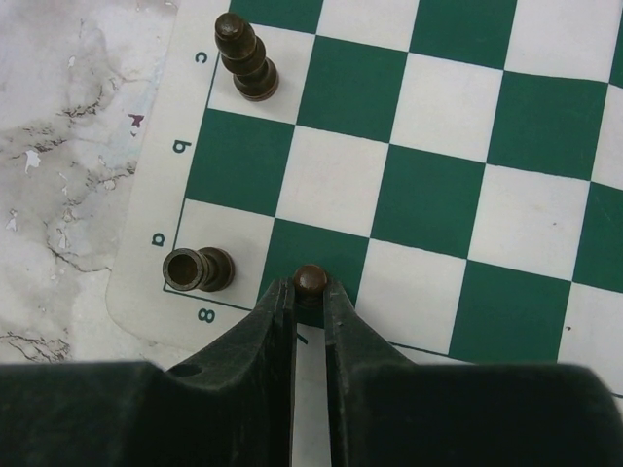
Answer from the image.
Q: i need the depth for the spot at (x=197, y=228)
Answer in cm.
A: 16.7 cm
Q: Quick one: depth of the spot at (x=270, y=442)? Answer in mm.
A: 79 mm
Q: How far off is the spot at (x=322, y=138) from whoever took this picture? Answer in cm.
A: 16.4 cm
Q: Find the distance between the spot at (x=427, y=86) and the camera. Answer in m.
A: 0.162 m
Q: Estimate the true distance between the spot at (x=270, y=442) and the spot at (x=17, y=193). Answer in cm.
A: 15.9 cm
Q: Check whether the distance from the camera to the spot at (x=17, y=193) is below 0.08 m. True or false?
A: false
